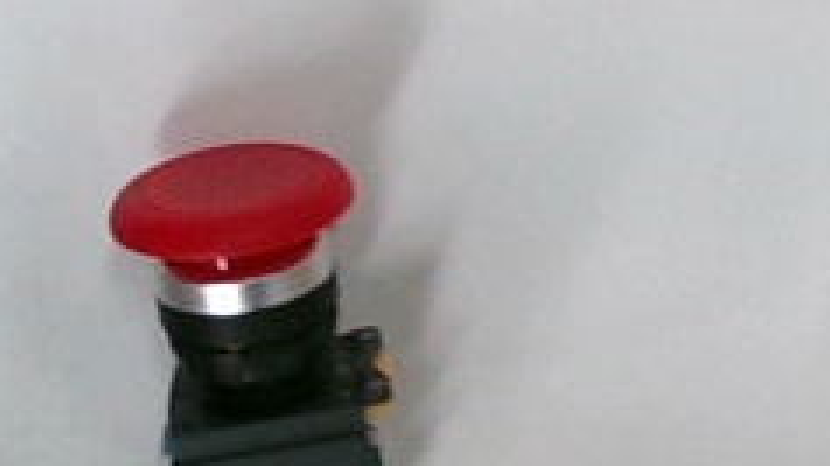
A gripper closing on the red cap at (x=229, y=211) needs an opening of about 0.035 meters.
